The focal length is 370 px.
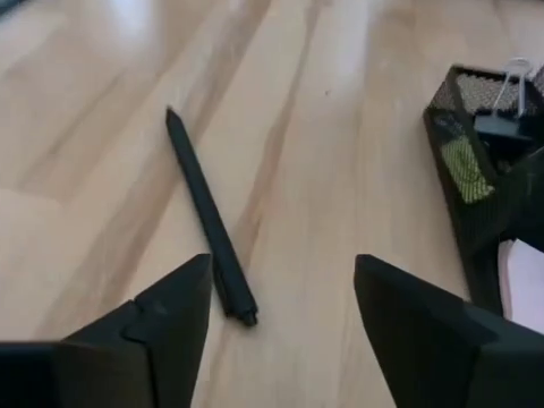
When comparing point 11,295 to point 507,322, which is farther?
point 11,295

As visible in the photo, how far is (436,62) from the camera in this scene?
32.5 centimetres

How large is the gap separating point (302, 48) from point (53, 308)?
26.3cm

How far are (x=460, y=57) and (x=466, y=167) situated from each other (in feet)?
0.590

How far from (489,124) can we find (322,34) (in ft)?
0.543

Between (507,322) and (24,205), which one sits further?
(24,205)

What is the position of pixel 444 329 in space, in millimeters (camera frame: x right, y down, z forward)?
(30, 22, 66)

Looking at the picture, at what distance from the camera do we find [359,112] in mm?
261

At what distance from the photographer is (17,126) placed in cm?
20.1

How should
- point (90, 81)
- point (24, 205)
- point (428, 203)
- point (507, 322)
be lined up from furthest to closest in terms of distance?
point (90, 81) → point (428, 203) → point (24, 205) → point (507, 322)

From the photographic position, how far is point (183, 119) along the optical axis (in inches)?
8.97

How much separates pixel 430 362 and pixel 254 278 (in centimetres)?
10.4

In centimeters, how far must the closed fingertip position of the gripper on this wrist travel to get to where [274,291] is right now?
5.9

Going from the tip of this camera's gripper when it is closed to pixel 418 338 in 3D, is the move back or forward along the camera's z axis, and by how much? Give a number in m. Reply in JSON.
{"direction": "back", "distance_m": 0.035}

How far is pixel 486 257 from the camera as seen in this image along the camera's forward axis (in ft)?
0.618

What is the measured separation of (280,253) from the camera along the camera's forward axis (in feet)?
0.585

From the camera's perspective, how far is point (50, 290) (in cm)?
14.7

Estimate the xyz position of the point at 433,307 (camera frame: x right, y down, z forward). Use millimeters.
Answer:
(31, 20, 72)

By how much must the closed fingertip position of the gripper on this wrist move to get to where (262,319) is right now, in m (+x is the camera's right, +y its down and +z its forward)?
(-0.007, 0.030, 0.046)

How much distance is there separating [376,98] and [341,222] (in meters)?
0.125

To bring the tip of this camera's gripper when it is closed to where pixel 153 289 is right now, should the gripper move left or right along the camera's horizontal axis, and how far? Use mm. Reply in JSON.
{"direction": "left", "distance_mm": 29}

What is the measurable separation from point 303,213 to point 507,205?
9.2cm

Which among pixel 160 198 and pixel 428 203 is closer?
pixel 160 198

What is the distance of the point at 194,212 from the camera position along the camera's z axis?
184mm

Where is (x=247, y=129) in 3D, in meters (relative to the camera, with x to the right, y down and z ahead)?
(-0.016, -0.047, 0.231)

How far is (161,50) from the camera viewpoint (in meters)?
0.273

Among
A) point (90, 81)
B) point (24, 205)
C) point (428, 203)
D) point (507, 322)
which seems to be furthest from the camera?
point (90, 81)
